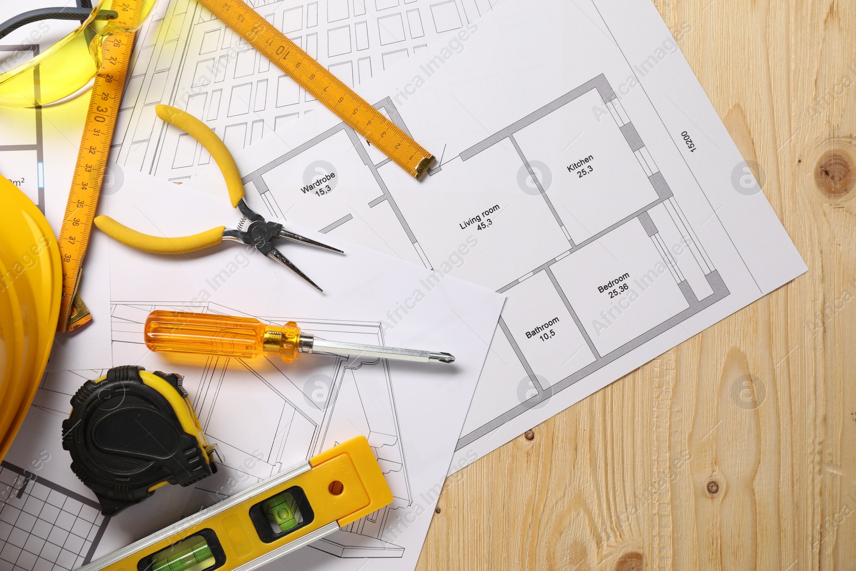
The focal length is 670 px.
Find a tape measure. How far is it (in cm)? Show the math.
Position in the image: (135, 436)
Endpoints: (62, 424), (213, 449)
Apparent size = sqrt((213 - 62)^2 + (449 - 424)^2) = 153 px
True size ≈ 6.5 cm
Depth = focal length * true size / apparent size = 670 * 6.5 / 153 = 28.5 cm
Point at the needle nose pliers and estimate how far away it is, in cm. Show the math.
Position in the image: (215, 235)
Endpoints: (97, 217), (343, 252)
Apparent size = sqrt((343 - 97)^2 + (252 - 217)^2) = 248 px
True size ≈ 11.3 cm
Depth = focal length * true size / apparent size = 670 * 11.3 / 248 = 30.5 cm
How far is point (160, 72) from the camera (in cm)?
31.5
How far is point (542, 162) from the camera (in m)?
0.312
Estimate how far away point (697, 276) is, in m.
0.313
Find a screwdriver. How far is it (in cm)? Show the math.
Position in the image: (258, 338)
Endpoints: (145, 328), (453, 359)
Apparent size = sqrt((453 - 145)^2 + (359 - 328)^2) = 310 px
True size ≈ 13.6 cm
Depth = focal length * true size / apparent size = 670 * 13.6 / 310 = 29.4 cm
